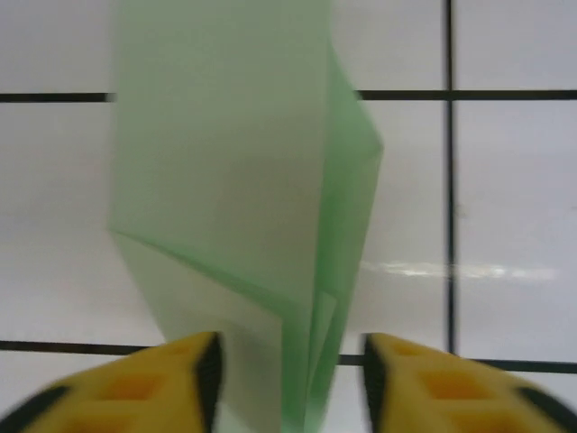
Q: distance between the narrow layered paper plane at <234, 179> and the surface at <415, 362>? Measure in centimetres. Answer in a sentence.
Measured in 3D, the distance from the narrow layered paper plane at <234, 179> to the surface at <415, 362> is 9.0 cm.
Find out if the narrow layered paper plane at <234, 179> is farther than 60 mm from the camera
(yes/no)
yes
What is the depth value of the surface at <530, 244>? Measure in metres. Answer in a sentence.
From where the picture was taken, the surface at <530, 244> is about 0.130 m away.
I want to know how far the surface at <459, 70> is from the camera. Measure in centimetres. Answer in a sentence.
The distance from the camera to the surface at <459, 70> is 13.5 cm.
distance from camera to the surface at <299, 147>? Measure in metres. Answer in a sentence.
In camera coordinates, the surface at <299, 147> has a depth of 0.135 m.
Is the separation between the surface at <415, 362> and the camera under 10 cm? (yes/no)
yes
